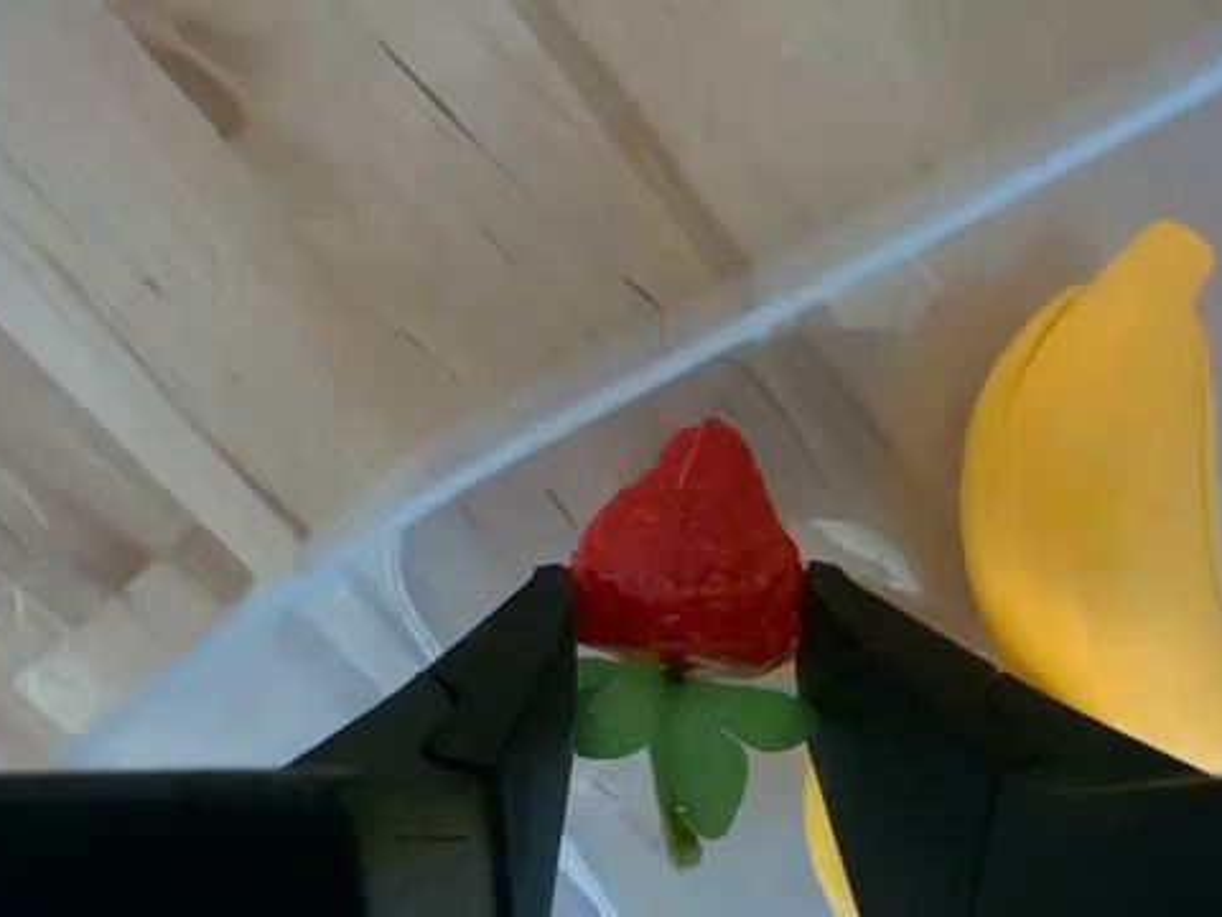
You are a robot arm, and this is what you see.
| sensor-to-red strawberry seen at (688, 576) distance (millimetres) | 95 |
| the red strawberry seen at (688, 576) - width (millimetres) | 26 |
